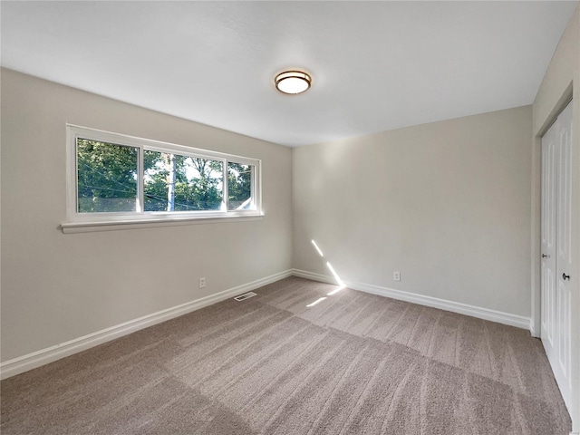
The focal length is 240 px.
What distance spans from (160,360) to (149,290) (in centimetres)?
83

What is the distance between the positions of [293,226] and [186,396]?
10.3 ft

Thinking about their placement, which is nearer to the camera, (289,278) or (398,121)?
(398,121)

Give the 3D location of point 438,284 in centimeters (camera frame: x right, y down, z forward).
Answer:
(187, 84, 309)

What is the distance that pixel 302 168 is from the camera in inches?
172

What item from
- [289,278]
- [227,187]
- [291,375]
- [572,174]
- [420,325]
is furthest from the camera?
[289,278]

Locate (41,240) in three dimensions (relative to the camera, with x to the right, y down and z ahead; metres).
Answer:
(-2.06, 0.19, 2.03)

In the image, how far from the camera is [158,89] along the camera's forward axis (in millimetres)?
2186

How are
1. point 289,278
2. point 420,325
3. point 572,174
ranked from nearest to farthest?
1. point 572,174
2. point 420,325
3. point 289,278

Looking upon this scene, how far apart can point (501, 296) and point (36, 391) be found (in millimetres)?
4273

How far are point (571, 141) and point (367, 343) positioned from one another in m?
2.11

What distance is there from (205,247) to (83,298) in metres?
1.28

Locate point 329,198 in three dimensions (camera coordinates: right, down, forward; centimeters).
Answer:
(65, -31, 405)

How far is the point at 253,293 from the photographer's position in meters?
3.66

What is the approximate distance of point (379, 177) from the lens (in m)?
3.51

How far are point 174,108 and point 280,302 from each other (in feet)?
8.77

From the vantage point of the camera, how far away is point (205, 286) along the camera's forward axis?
3.20 metres

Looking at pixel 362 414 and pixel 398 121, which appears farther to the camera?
pixel 398 121

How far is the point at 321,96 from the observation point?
2.33m

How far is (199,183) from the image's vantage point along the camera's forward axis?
3.26 m

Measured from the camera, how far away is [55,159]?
209cm

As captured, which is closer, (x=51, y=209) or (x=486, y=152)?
(x=51, y=209)

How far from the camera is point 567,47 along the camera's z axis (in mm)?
1404
